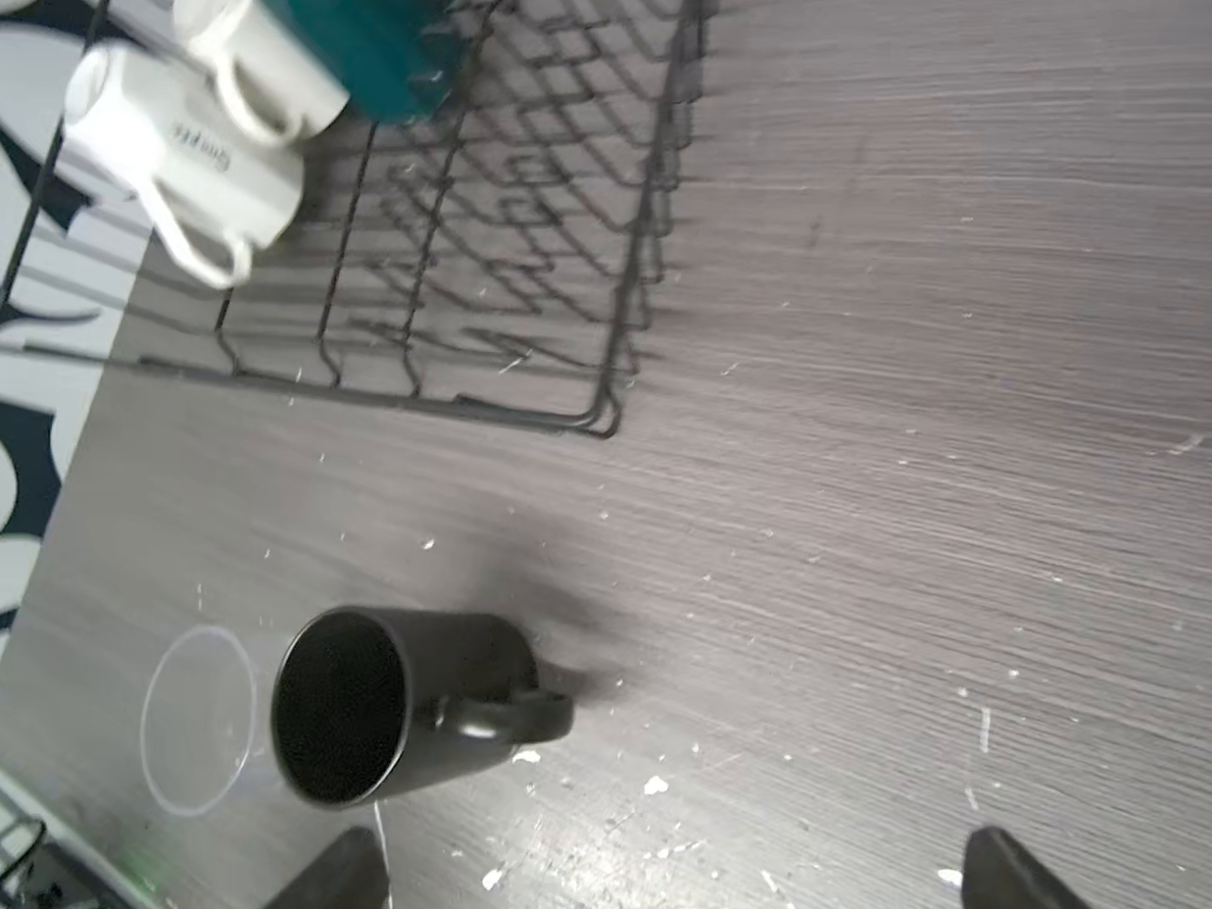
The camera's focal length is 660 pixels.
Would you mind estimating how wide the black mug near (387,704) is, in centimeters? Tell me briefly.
In reality, the black mug near (387,704) is 7.6 cm wide.
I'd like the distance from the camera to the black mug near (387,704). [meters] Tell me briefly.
Seen from the camera, the black mug near (387,704) lies at a depth of 0.348 m.
